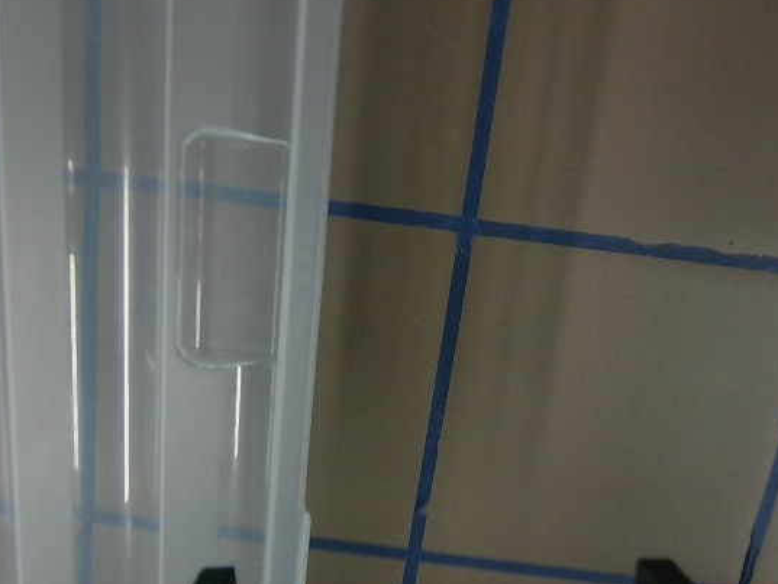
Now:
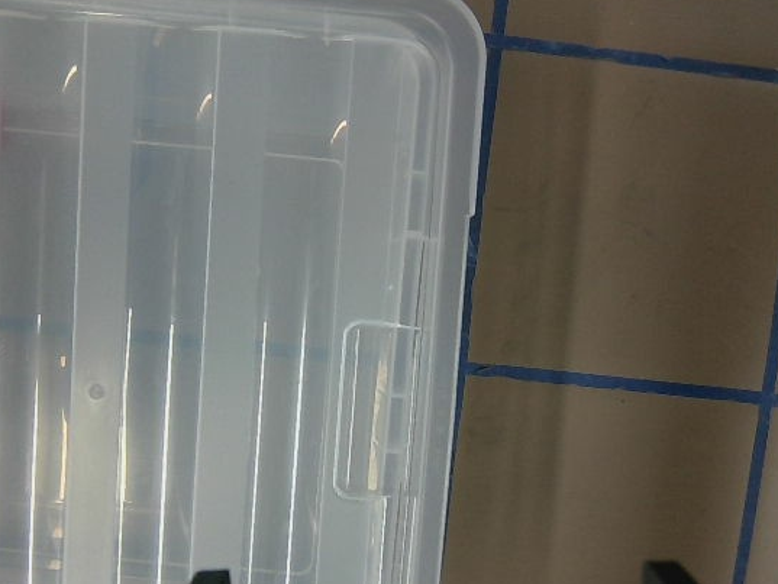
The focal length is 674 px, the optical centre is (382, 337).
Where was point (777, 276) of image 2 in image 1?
[481, 67]
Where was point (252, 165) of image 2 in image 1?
out of view
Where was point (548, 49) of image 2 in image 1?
out of view
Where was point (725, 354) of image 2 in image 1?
[414, 169]
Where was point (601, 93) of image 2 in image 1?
out of view
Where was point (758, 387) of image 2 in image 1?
[456, 211]
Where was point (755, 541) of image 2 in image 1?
[454, 392]
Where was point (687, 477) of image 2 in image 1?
[372, 316]
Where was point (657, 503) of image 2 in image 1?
[337, 345]
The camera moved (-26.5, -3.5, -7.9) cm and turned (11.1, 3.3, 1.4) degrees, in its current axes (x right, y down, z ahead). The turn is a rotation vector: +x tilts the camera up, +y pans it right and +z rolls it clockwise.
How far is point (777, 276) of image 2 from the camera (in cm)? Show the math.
Same point in image 1: (481, 67)
Lens distortion: small
Corrected for the turn = (481, 67) rotated by (-11.1, -3.3, -1.4) degrees = (432, 209)
Shift in x = 432 - 777 = -345 px
Pixels from centre = 432 - 382 = 50 px
Depth = (focal length * move right - pixels from centre * move ahead) / shift = (674 * (-26.5) - 50 * (-7.9)) / (-345) = (-17861 - (-395)) / (-345) = -17466 / (-345) = 50.6 cm
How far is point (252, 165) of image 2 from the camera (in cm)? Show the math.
Same point in image 1: out of view, so can't triangulate
Depth by eye ~ 47.5 cm
